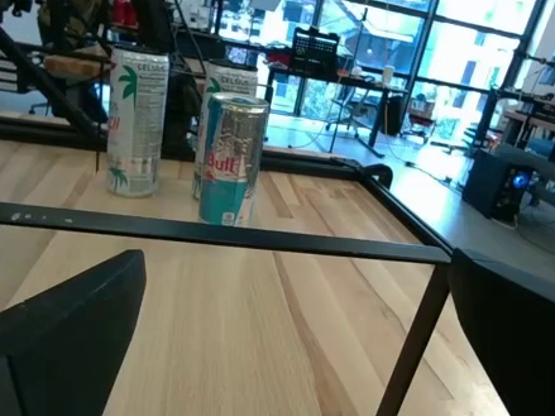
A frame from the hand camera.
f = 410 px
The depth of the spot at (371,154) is 4.020 m.
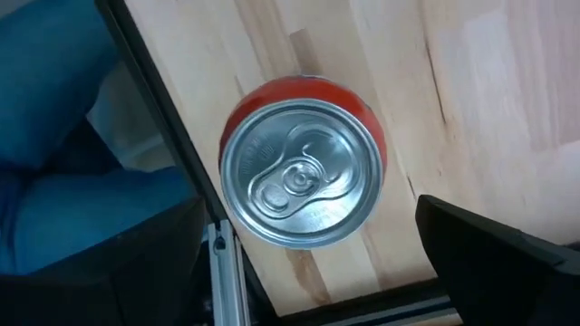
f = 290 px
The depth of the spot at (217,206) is 0.245 m.
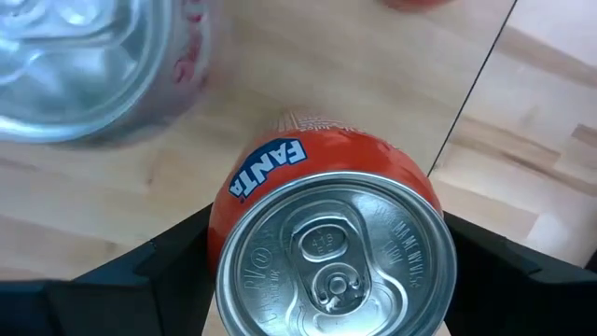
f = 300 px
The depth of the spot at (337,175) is 0.069 m.
